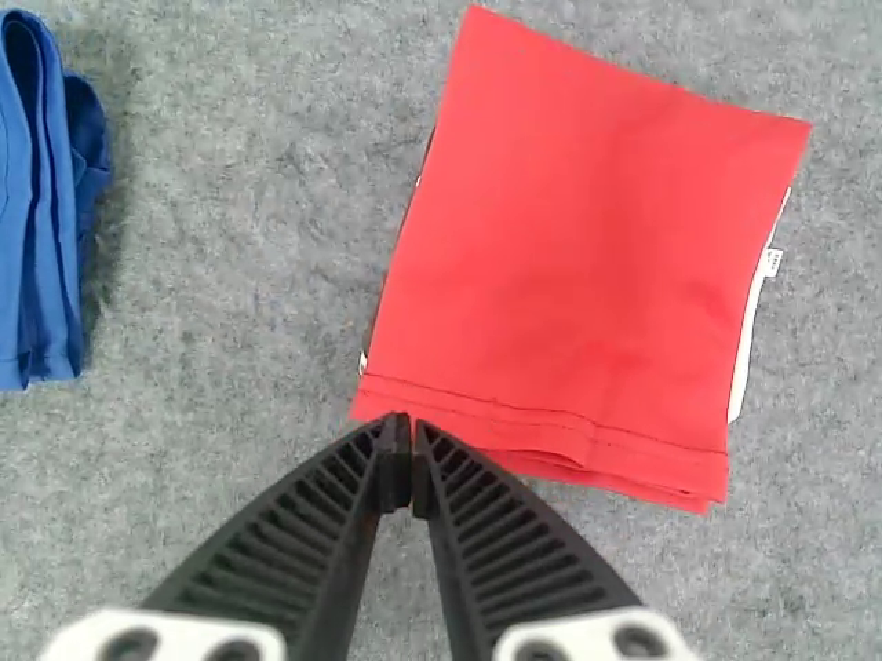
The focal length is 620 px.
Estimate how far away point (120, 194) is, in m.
0.28
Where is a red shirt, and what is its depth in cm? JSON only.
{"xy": [591, 262], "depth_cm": 25.2}
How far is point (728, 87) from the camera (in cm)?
34.3
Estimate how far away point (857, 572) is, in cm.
34.5
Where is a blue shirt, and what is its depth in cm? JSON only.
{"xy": [33, 207], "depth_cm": 24.7}
